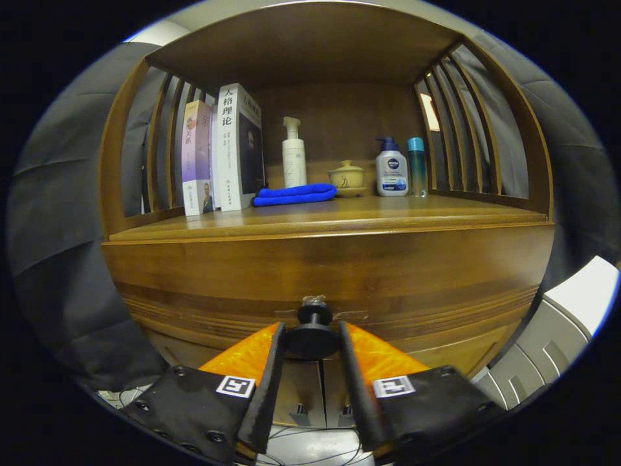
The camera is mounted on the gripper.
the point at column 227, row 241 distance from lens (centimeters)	15.6
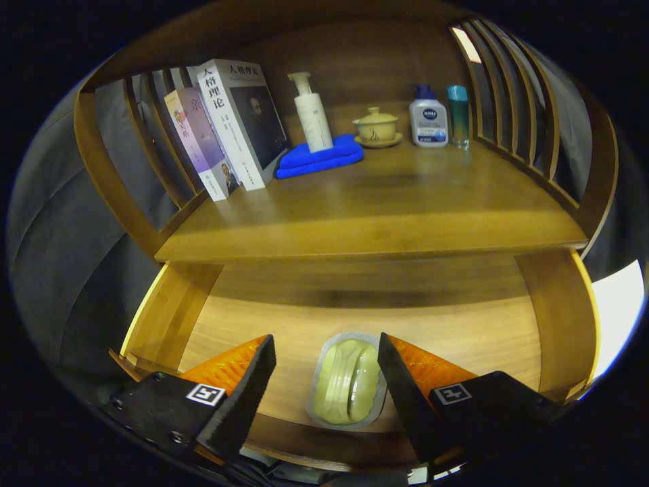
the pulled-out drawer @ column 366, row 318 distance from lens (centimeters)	23.6
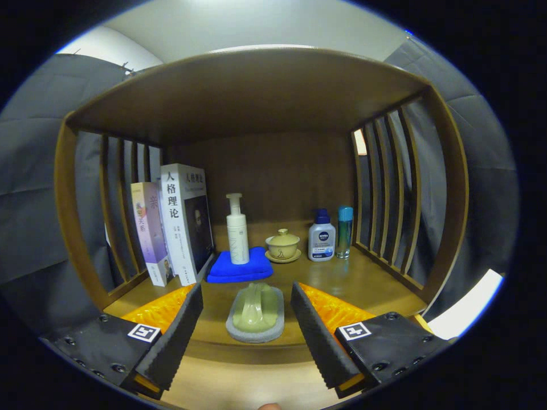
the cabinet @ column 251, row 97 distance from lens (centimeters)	24.9
